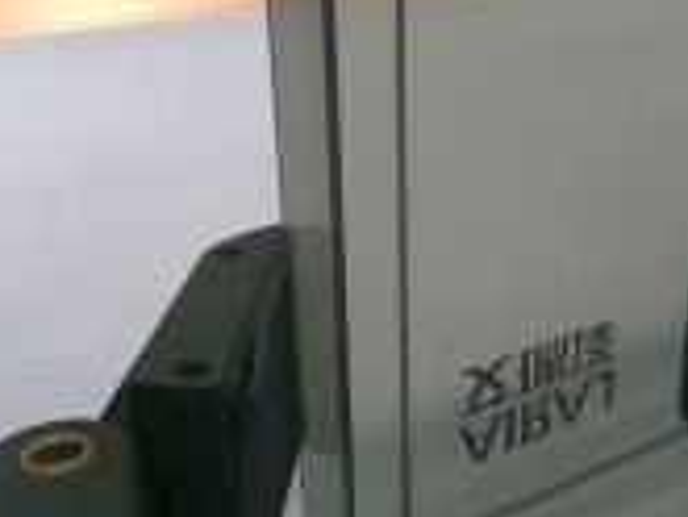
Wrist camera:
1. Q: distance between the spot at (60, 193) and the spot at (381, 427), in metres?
0.123 meters
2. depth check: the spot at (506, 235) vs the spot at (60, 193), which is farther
the spot at (60, 193)
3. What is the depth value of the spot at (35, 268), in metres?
0.184 meters
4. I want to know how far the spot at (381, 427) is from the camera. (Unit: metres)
0.096 meters
